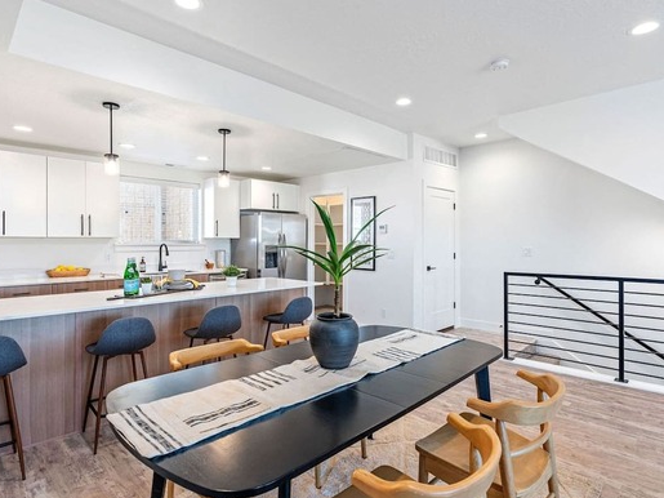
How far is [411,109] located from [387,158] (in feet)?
3.17

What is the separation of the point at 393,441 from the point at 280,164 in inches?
159

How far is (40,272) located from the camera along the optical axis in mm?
4638

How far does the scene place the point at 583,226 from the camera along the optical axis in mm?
4896

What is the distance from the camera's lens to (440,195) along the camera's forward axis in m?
5.62

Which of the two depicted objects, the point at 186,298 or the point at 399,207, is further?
the point at 399,207

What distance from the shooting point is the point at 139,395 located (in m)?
1.45

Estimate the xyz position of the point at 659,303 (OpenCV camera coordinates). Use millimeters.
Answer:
(3662, 613, 4470)

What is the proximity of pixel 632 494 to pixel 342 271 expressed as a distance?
196cm

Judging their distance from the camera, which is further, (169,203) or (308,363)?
(169,203)

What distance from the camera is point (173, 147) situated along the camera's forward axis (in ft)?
14.8

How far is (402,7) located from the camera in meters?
2.38

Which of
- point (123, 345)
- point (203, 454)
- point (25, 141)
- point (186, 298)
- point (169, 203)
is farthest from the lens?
point (169, 203)

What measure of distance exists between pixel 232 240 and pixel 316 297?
75.1 inches

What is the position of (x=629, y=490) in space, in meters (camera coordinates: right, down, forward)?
(1.59, 1.29, 2.13)

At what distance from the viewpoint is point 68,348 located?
2638 millimetres

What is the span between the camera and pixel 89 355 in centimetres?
273

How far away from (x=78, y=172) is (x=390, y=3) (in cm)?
421

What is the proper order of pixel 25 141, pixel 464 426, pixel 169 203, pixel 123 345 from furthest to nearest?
1. pixel 169 203
2. pixel 25 141
3. pixel 123 345
4. pixel 464 426

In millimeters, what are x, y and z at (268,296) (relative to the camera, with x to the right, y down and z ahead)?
(-642, 475, 3920)

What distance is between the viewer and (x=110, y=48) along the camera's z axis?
255cm

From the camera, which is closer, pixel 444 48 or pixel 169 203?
pixel 444 48

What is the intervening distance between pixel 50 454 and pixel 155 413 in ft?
5.76
